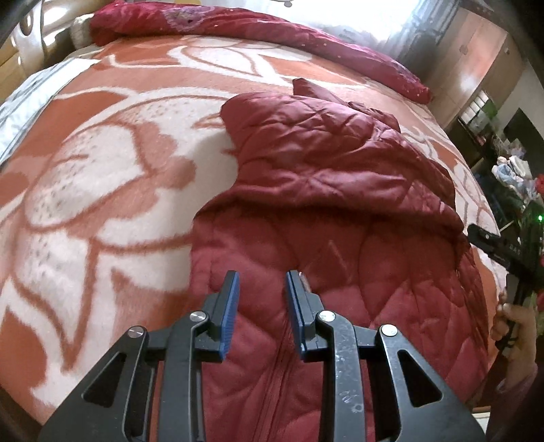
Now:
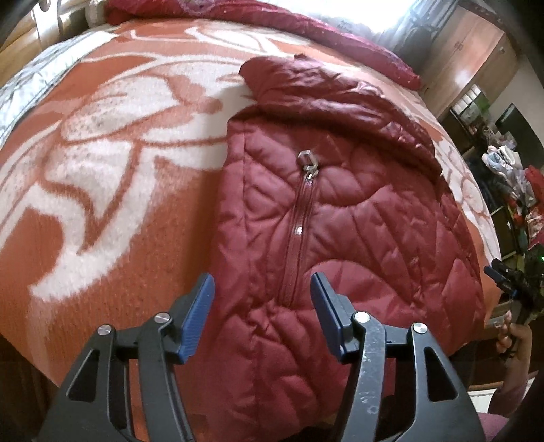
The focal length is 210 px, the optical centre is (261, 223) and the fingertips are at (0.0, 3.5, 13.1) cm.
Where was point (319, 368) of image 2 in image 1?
out of view
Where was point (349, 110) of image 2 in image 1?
[362, 184]
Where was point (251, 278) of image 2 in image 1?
out of view
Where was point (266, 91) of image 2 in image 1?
[247, 161]
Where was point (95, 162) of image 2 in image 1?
[55, 270]
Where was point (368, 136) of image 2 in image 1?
[384, 214]
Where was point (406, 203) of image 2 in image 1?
[420, 301]
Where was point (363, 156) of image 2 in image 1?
[375, 250]
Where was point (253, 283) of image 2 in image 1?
out of view
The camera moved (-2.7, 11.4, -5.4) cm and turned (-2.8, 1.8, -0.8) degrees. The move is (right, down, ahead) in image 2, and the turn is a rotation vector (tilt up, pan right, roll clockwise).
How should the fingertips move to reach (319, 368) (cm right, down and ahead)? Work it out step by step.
Same point in image 1: out of view, so can't triangulate
Depth by eye: about 11.9 cm
Right of the camera: about 4.1 cm
Down from the camera: about 10.4 cm
From the fingertips = (right, down, depth) - fingertips = (4.1, 10.4, 11.9) - (0.0, 3.5, 13.1) = (4.1, 6.9, -1.2) cm
Would closing now pinch that exact spot? no
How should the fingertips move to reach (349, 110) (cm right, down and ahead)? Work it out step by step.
Same point in image 1: (362, 184)
Lens distortion: too large to triangulate
Depth by eye: about 25.0 cm
Right of the camera: about 12.5 cm
Down from the camera: about -16.1 cm
From the fingertips = (right, down, depth) - fingertips = (12.5, -16.1, 25.0) - (0.0, 3.5, 13.1) = (12.5, -19.6, 11.9) cm
Would closing now pinch that exact spot? no
